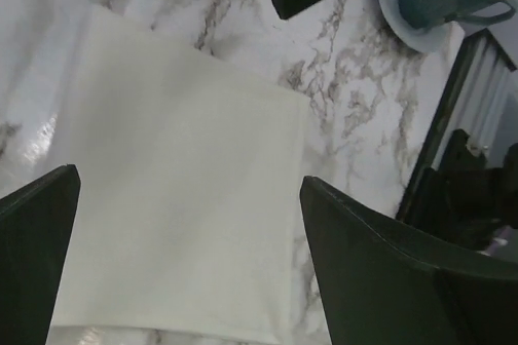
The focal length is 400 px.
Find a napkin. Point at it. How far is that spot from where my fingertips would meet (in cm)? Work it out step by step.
Where the fingertips would meet: pixel (186, 186), depth ~ 14.9 cm
Napkin: pixel (182, 143), depth ~ 37.0 cm
Ahead = object depth - fingertip depth = 37.0 - 14.9 = 22.1 cm
Right of the fingertips ~ -1.4 cm
Down from the fingertips ~ -1.1 cm
Straight-line distance = sqrt(ahead**2 + right**2 + down**2) = sqrt(22.1**2 + (-1.4)**2 + (-1.1)**2) = 22.2 cm
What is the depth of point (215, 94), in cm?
39.7
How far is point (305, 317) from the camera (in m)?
0.395
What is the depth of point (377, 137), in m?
0.494
